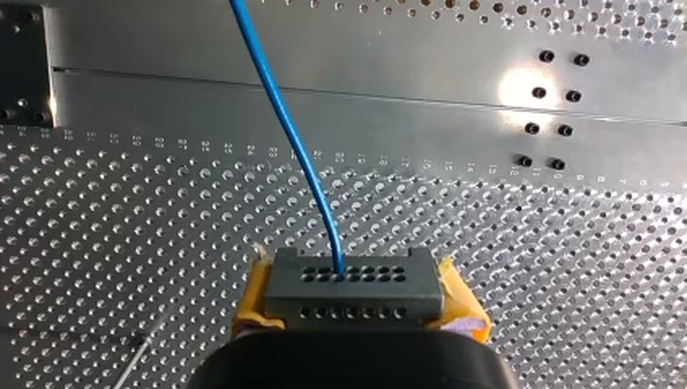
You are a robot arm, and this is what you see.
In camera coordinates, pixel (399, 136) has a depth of 0.434 metres.
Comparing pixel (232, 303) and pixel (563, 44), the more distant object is pixel (232, 303).
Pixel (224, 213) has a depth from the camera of 0.455 metres.
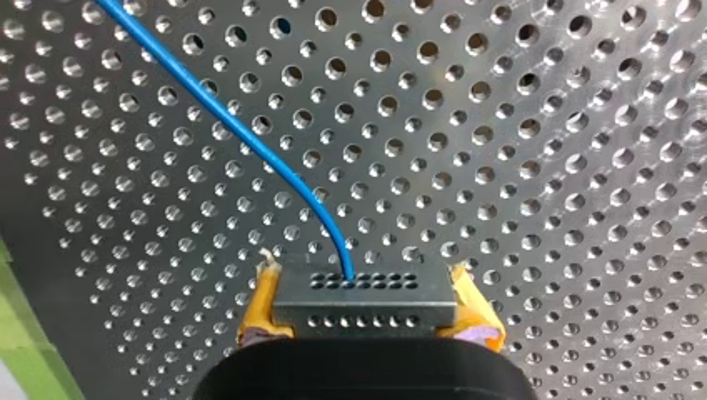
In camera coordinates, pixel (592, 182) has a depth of 0.237 metres.
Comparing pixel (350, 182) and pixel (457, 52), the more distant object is pixel (350, 182).
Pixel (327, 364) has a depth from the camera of 0.084 metres.
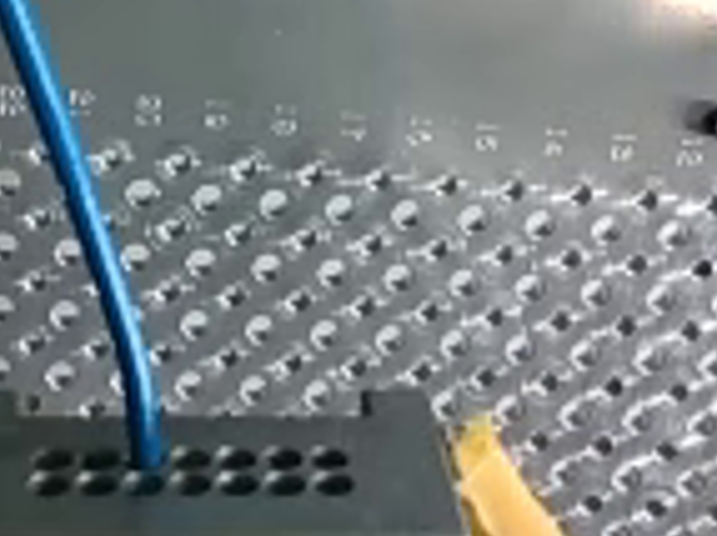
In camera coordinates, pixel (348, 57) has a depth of 0.438 metres.
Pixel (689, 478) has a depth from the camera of 0.497 metres.
